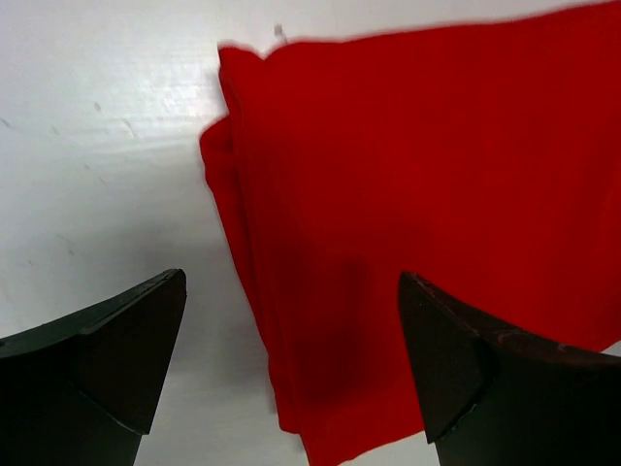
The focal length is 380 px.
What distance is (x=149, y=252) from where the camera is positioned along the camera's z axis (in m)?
0.19

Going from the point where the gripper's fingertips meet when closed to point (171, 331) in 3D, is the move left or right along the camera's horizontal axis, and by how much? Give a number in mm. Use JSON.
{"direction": "left", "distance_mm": 42}

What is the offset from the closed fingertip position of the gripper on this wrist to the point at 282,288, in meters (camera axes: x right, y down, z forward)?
(-0.005, 0.009, 0.042)

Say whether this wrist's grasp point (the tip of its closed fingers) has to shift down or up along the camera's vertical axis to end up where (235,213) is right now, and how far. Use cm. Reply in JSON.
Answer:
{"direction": "up", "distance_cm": 2.8}

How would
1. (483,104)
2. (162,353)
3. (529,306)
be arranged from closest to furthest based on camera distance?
(162,353) → (483,104) → (529,306)

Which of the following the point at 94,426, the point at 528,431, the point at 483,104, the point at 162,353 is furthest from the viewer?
the point at 483,104

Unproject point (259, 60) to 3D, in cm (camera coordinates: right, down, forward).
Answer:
(-2.0, -8.0, 17.2)

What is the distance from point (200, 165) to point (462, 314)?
13.5 centimetres

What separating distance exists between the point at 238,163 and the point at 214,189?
1.7cm

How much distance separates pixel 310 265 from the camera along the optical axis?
192 mm

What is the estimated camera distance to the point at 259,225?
18.1cm

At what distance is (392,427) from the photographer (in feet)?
0.74

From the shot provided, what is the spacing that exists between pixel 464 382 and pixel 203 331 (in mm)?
145

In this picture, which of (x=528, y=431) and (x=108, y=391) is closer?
(x=528, y=431)

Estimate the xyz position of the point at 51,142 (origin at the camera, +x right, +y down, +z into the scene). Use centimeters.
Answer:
(-11.1, -4.2, 16.6)

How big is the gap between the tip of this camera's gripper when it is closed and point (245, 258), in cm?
4.8

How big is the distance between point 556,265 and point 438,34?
0.507ft

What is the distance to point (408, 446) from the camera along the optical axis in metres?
0.25

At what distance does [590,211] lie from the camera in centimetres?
23.0

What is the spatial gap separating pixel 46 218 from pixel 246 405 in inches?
5.57

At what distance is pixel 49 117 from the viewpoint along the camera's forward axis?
164 millimetres

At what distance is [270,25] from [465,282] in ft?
0.56

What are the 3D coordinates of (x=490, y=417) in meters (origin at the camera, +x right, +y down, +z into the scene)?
(0.037, 0.036, 0.075)

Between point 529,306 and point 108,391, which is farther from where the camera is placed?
point 529,306

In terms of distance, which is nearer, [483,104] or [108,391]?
[108,391]

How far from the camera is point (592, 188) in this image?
0.744ft

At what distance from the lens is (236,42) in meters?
0.17
